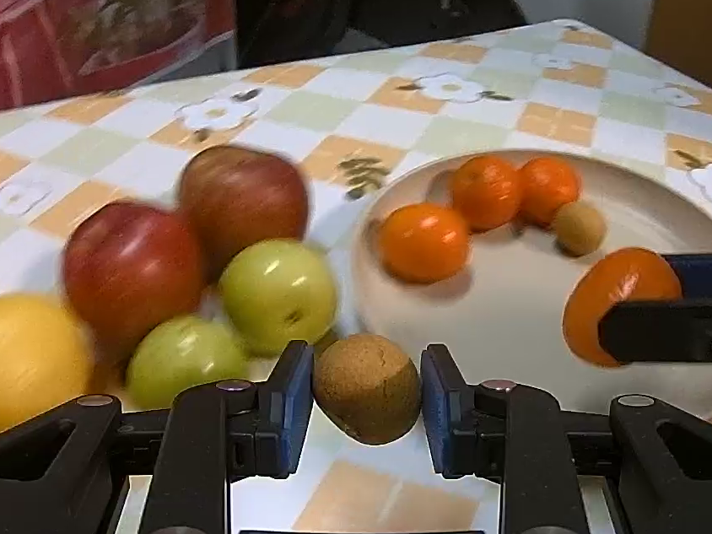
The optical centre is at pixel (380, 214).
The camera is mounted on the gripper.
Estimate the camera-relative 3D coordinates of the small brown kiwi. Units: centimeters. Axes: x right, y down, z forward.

[0.1, 4.2, 14.5]

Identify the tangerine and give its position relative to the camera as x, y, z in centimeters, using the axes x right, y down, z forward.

[7.8, 2.6, 18.3]

